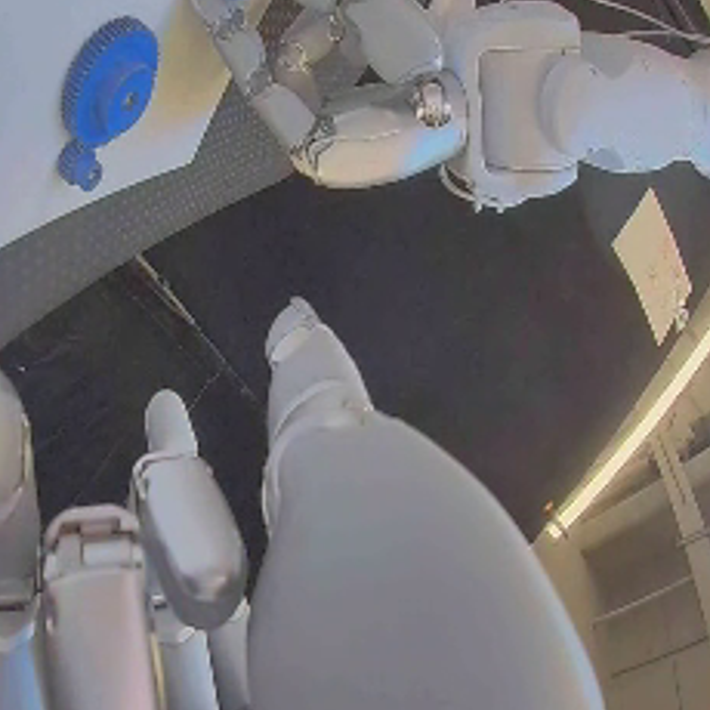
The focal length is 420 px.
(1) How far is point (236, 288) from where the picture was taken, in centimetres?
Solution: About 96.6 cm
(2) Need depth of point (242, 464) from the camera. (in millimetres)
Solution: About 898 mm
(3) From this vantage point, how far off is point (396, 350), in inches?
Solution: About 40.1 in
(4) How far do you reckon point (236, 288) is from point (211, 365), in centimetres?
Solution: About 16.1 cm
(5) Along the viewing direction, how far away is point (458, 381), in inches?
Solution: About 40.9 in
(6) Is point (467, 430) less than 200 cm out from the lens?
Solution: Yes
